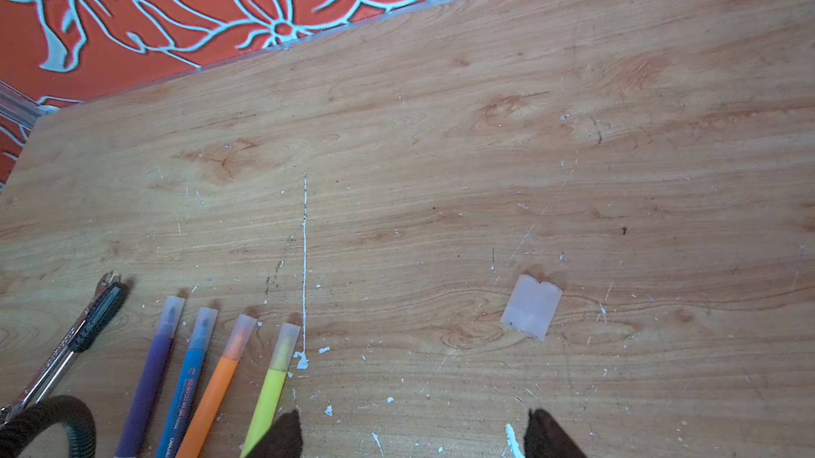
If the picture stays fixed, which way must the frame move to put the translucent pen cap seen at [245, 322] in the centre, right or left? left
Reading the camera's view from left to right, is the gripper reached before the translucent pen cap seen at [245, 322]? no
